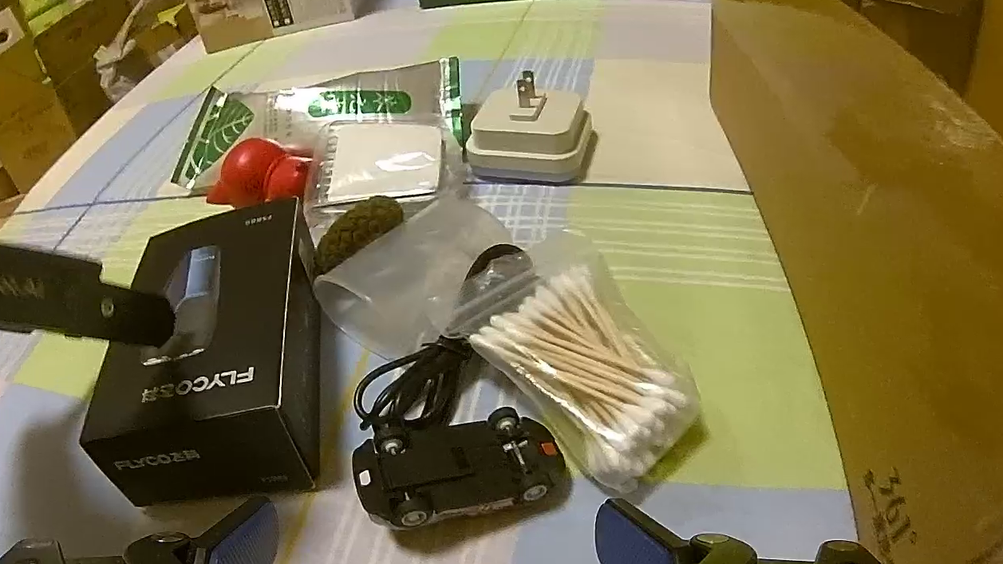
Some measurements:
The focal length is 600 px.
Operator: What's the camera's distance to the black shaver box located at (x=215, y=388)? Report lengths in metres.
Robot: 0.186 metres
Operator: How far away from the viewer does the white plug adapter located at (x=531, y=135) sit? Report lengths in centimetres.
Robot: 29.2 centimetres
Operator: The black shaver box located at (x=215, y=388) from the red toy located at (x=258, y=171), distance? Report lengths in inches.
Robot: 6.8 inches
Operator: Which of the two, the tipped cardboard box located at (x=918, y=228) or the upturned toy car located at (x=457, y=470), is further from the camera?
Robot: The upturned toy car
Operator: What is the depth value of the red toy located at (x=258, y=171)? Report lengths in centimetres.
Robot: 31.2 centimetres
